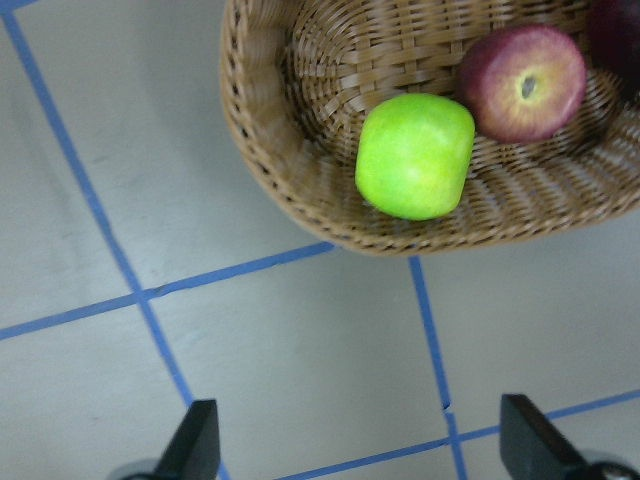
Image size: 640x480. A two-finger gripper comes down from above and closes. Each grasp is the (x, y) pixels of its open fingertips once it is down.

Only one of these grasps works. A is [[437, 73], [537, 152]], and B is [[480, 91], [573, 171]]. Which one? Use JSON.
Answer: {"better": "A", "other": "finger_hits_object"}

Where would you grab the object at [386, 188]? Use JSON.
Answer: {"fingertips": [[432, 69], [483, 159]]}

